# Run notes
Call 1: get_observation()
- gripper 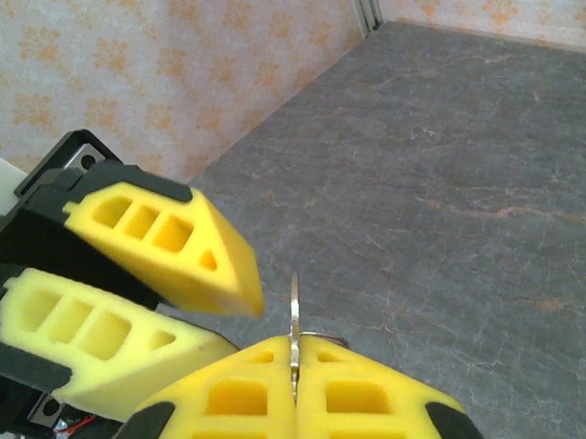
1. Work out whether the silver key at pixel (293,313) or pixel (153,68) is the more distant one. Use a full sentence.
Comparing how far the silver key at pixel (293,313) and pixel (153,68) are from the camera, the farther is pixel (153,68).
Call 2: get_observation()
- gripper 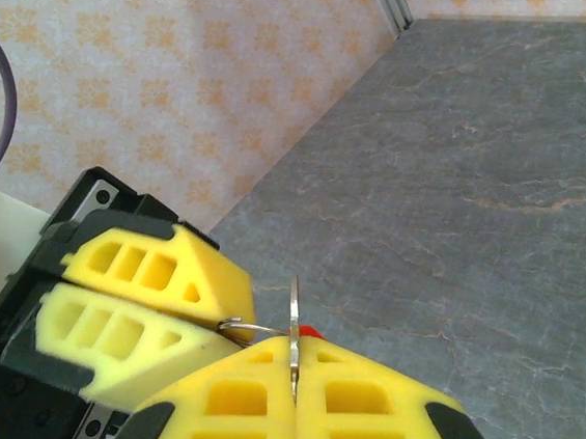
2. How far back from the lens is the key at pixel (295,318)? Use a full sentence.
The z-distance from the camera to the key at pixel (295,318) is 8.8 cm.
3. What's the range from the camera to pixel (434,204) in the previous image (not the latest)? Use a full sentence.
Measured from the camera, pixel (434,204) in the previous image (not the latest) is 48.0 cm away.
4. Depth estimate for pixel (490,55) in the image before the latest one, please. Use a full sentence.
Seen from the camera, pixel (490,55) in the image before the latest one lies at a depth of 60.4 cm.
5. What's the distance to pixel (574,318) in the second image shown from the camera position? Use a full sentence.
The scene depth at pixel (574,318) in the second image shown is 34.9 cm.
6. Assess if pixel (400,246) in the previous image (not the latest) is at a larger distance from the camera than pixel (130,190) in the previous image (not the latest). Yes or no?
Yes.
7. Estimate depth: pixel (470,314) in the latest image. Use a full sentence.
The scene depth at pixel (470,314) in the latest image is 40.0 cm.
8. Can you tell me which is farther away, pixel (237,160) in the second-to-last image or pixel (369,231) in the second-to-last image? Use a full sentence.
Of pixel (237,160) in the second-to-last image and pixel (369,231) in the second-to-last image, the camera is farther from pixel (237,160) in the second-to-last image.
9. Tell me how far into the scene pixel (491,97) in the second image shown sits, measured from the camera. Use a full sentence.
From where the picture was taken, pixel (491,97) in the second image shown is about 55.1 cm away.
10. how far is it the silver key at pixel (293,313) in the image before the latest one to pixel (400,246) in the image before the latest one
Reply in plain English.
Straight-line distance, the silver key at pixel (293,313) in the image before the latest one to pixel (400,246) in the image before the latest one: 39.3 cm.
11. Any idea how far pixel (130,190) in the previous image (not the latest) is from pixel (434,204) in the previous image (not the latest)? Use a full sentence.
The Euclidean distance from pixel (130,190) in the previous image (not the latest) to pixel (434,204) in the previous image (not the latest) measures 41.6 cm.
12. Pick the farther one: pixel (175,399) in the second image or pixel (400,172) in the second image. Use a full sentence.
Looking at pixel (175,399) in the second image and pixel (400,172) in the second image, the one further back is pixel (400,172) in the second image.
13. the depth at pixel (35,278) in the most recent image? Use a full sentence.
Pixel (35,278) in the most recent image sits 14.1 cm from the camera.
